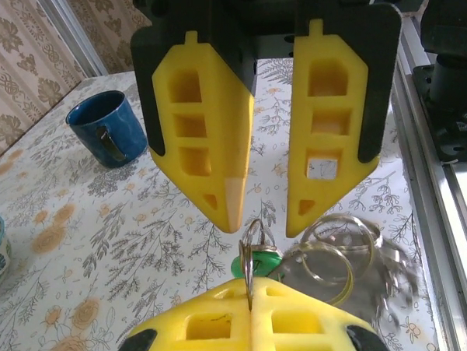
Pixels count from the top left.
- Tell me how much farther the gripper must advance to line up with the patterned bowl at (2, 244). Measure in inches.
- 8.0 inches
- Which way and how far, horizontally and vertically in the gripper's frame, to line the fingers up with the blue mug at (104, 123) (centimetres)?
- 19.3 centimetres left, then 3.3 centimetres down
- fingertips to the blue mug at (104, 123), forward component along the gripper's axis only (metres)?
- 0.328 metres
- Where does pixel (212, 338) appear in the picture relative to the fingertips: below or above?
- below
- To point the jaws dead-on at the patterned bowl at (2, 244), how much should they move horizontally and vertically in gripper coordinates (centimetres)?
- 27.6 centimetres left, then 13.8 centimetres down
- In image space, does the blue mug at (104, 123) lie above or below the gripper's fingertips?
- above
